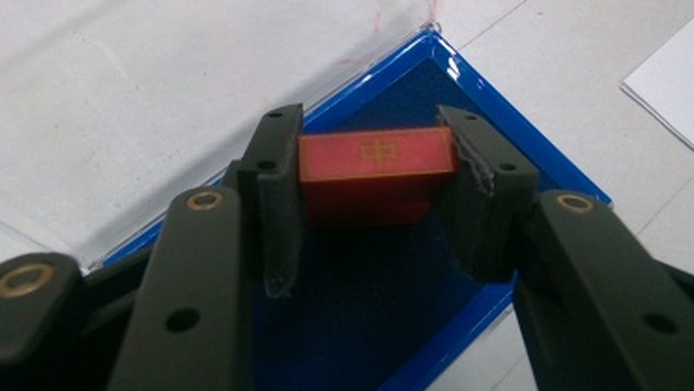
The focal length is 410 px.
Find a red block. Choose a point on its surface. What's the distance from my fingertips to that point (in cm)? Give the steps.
Where the fingertips would meet: at (358, 160), depth ~ 10.8 cm
Red block: at (375, 173), depth ~ 7.6 cm
Ahead = object depth - fingertip depth = 7.6 - 10.8 = -3.2 cm
Right of the fingertips ~ 0.2 cm
Down from the fingertips ~ 0.4 cm
Distance = sqrt(ahead**2 + right**2 + down**2) = sqrt((-3.2)**2 + 0.2**2 + 0.4**2) = 3.2 cm
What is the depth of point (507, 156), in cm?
7.6
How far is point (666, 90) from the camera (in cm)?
15.6
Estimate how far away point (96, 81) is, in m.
0.15
